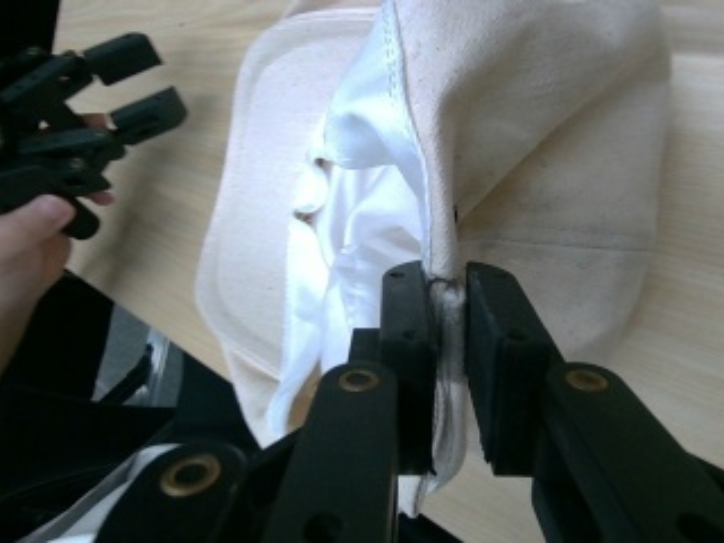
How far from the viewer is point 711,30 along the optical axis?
0.545 feet

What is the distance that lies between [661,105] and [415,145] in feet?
0.37

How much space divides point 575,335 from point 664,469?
124 mm

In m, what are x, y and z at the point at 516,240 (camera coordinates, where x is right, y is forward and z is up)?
(0.053, 0.163, 0.010)

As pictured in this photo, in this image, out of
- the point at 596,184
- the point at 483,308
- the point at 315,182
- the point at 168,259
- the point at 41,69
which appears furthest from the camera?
the point at 168,259

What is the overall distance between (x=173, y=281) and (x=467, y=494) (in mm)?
255

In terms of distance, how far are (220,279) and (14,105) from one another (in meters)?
0.16

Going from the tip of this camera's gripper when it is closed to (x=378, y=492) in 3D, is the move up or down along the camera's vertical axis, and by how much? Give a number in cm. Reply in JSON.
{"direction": "down", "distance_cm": 1.8}

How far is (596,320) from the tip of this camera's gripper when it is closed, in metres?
0.09

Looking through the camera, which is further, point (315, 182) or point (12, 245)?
point (12, 245)

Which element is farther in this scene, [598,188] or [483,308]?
[598,188]

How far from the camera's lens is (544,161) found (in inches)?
6.13

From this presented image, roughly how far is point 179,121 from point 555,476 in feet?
0.97

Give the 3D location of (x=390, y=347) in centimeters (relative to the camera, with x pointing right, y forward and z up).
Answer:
(0.5, 8.0, -1.2)

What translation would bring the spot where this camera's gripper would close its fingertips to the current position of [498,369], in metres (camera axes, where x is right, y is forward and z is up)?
(0.004, -0.034, -0.009)

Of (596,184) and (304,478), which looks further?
(596,184)

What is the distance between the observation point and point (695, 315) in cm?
16.7

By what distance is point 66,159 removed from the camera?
285mm

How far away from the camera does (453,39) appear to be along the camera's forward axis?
0.10m

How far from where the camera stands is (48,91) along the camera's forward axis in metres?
0.31

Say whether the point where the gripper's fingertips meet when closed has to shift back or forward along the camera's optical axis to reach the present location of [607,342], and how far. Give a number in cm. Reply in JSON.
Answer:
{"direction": "forward", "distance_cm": 6.2}

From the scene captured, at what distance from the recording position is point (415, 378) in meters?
0.08

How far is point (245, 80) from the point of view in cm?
31.0

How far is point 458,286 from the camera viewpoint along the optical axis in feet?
0.35

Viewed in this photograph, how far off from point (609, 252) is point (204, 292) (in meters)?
0.23

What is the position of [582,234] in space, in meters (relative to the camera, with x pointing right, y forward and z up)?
(0.076, 0.163, 0.013)

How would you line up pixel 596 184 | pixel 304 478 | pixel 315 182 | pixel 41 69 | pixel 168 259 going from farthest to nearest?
pixel 168 259 > pixel 41 69 > pixel 315 182 > pixel 596 184 > pixel 304 478
